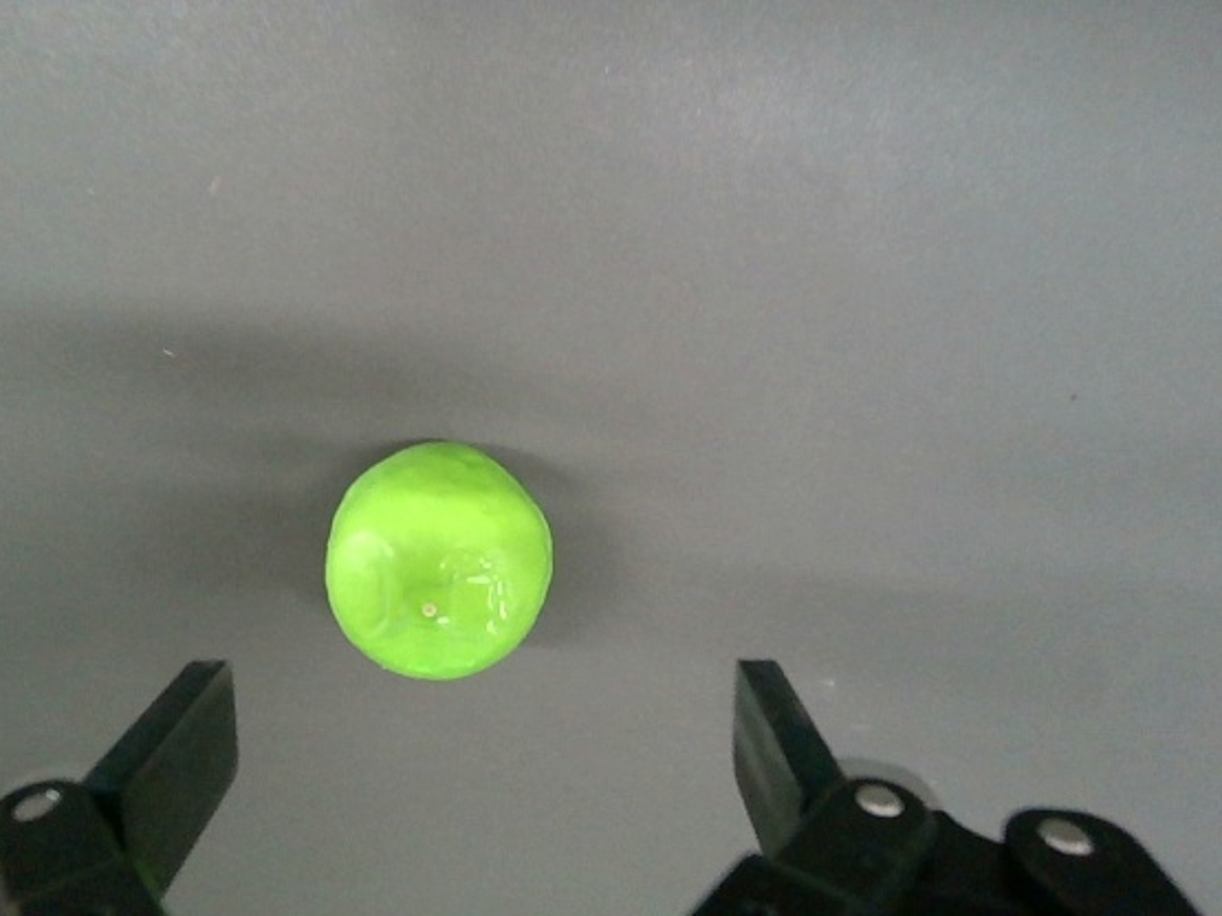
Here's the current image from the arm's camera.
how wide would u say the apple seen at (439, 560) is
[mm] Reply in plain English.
The estimated width of the apple seen at (439, 560) is 73mm.

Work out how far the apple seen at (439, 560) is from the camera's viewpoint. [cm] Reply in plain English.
From where the picture was taken, the apple seen at (439, 560) is about 25.2cm away.

